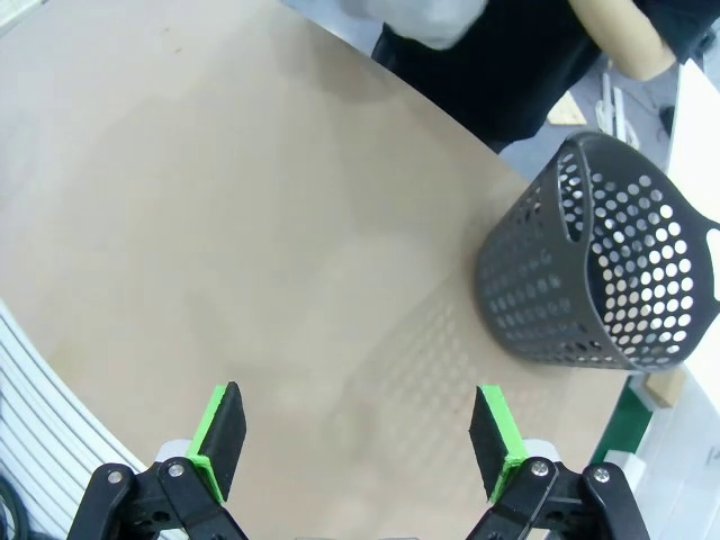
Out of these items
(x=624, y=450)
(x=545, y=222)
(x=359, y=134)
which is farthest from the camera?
(x=624, y=450)

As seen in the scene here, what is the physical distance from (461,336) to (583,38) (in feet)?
1.328

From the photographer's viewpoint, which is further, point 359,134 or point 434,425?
point 359,134

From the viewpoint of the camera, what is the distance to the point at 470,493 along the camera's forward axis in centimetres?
42.7

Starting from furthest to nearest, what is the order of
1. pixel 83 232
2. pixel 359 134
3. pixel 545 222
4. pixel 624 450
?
1. pixel 624 450
2. pixel 359 134
3. pixel 83 232
4. pixel 545 222

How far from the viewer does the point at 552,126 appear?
1814 millimetres

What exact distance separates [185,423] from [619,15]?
2.123 feet

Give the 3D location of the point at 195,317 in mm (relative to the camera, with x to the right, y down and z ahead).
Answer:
(-176, 38, 410)

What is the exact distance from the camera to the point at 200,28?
0.501 meters

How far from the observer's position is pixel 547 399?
47.7 cm

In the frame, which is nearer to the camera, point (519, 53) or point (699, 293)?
point (699, 293)

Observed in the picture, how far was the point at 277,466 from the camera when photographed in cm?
39.1

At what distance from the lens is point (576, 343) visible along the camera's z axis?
332 mm

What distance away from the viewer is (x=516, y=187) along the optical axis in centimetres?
54.7

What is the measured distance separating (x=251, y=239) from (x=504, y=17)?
0.409m

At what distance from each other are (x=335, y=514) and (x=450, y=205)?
0.397m

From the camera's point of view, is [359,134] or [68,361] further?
[359,134]

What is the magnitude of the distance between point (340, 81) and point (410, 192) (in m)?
0.192

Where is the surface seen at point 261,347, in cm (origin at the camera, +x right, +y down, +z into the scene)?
(-10.4, 6.9, 41.8)

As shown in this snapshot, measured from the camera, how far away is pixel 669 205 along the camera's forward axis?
14.08 inches

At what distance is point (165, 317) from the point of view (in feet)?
1.320

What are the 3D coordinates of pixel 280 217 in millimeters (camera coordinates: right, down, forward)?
(-91, -73, 458)

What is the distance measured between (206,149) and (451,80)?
360 millimetres
